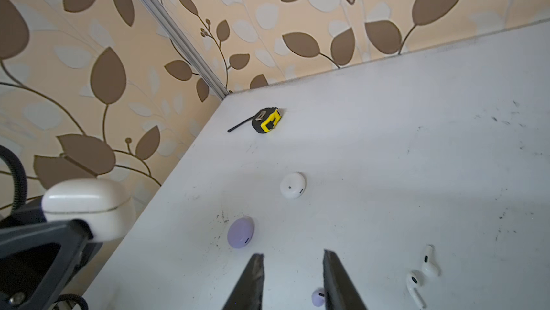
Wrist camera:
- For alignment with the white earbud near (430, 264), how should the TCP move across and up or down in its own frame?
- right by 15.9 cm, down by 14.0 cm
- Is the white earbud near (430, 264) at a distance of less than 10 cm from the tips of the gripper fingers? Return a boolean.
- false
